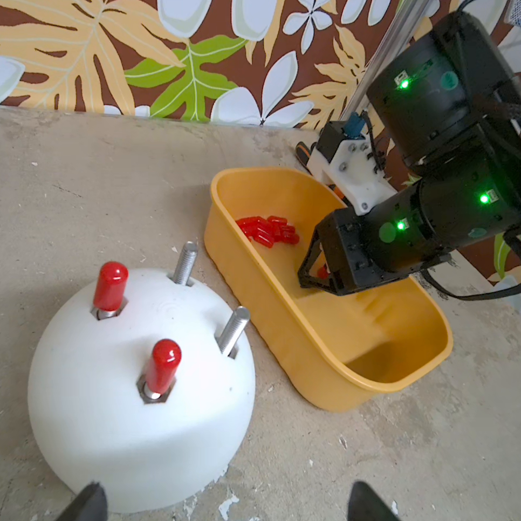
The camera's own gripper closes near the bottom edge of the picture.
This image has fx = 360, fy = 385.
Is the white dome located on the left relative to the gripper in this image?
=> yes
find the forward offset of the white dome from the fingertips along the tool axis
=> The white dome is 4.9cm ahead.
